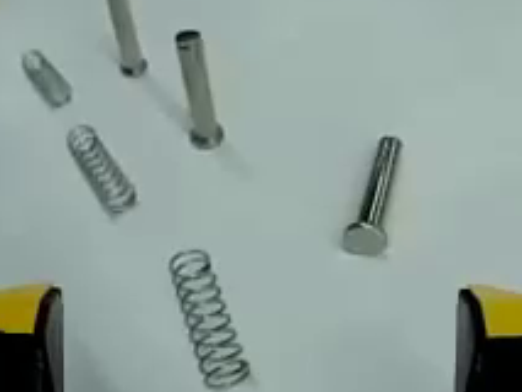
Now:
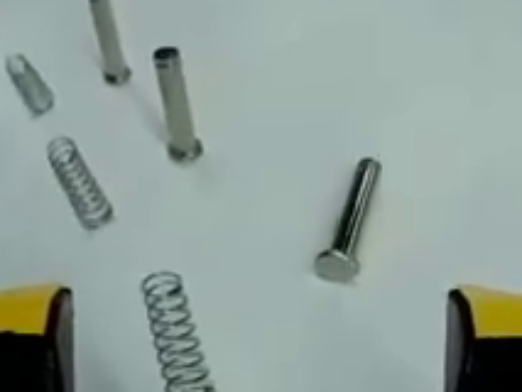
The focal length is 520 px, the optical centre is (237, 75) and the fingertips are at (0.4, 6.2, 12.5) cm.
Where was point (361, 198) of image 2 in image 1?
[384, 174]
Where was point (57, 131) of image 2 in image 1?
[77, 120]
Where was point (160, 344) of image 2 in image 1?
[191, 322]
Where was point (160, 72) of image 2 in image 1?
[182, 55]
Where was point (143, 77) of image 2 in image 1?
[161, 66]
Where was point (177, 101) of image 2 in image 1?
[199, 86]
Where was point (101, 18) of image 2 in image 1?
[117, 10]
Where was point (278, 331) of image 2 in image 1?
[308, 306]
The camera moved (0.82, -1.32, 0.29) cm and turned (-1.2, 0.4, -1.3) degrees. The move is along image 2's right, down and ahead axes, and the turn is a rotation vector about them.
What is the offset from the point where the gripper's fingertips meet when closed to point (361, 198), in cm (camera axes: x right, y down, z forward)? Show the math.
In image 1: (384, 174)
Lens distortion: small
With the camera's turn undone = (384, 174) rotated by (1.2, -0.4, 1.3) degrees = (377, 166)
Parallax in y = 166 - 198 = -32 px
Pixels from centre = 166 - 75 = 91 px
Depth = (focal length * move down - pixels from centre * move ahead) / parallax = (520 * (-1.32) - 91 * 0.29) / (-32) = (-686.4 - 26.39) / (-32) = -712.79 / (-32) = 22.3 cm
Right of the camera ≈ 5.5 cm
Down from the camera ≈ 5.4 cm
From the fingertips = (right, down, depth) - fingertips = (5.5, 5.4, 22.3) - (0.4, 6.2, 12.5) = (5.1, -0.8, 9.8) cm
Is that point where the fingertips would close? no
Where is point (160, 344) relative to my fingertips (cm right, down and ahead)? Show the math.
In image 1: (191, 322)
Lens distortion: too large to triangulate
Depth ≈ 17.5 cm
Right of the camera ≈ -2.9 cm
Down from the camera ≈ 10.1 cm
From the fingertips = (right, down, depth) - fingertips = (-2.9, 10.1, 17.5) - (0.4, 6.2, 12.5) = (-3.3, 3.9, 5.0) cm
Is that point where the fingertips would close? no
